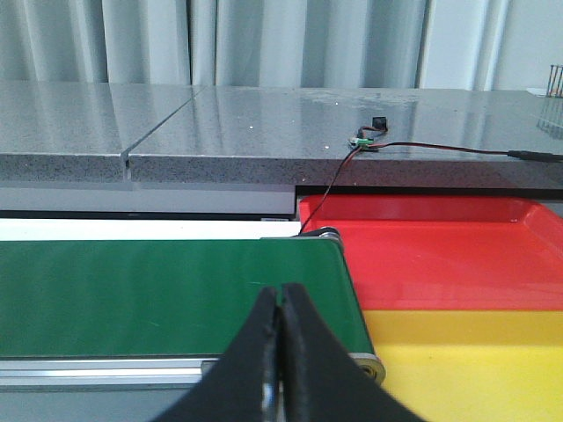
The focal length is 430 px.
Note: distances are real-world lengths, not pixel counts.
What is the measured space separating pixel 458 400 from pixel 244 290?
17.8cm

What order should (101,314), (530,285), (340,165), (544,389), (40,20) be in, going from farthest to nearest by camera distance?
(40,20), (340,165), (530,285), (544,389), (101,314)

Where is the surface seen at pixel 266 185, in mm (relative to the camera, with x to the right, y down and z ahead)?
(-16, -21, 585)

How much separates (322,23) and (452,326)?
38.41 inches

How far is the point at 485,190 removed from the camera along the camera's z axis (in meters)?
0.590

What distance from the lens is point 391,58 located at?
1180mm

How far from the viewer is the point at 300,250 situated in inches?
15.35

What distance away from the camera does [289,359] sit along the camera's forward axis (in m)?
0.087

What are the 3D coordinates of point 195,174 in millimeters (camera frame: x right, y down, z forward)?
(-110, -35, 570)

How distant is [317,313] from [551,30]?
1.272 m

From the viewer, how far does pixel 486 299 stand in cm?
43.5

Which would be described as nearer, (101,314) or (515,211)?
(101,314)

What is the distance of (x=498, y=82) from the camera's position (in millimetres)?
1135

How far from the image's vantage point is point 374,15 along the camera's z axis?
1.137 meters

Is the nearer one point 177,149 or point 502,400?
point 502,400

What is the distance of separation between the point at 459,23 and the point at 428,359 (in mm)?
990

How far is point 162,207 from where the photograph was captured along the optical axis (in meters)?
0.605

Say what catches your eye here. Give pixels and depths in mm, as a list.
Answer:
- red tray (439, 251): 523 mm
- yellow tray (474, 361): 360 mm
